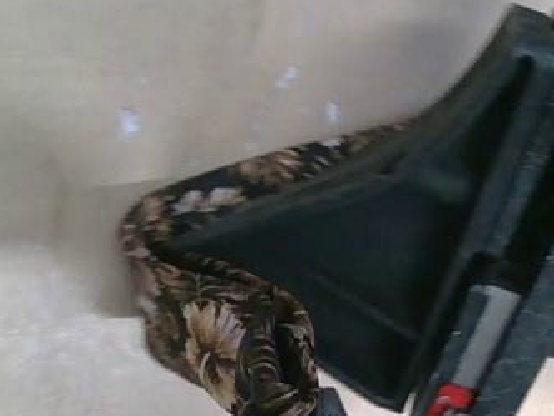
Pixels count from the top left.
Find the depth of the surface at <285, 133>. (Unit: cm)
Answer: ~24 cm.
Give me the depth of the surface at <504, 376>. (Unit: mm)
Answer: ~159 mm.
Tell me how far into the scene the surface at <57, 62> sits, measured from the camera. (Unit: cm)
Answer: ~20 cm.
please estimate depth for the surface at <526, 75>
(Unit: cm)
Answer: ~15 cm.
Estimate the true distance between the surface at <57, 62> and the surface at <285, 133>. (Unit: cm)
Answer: ~7 cm.
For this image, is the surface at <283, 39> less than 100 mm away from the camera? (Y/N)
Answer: N.
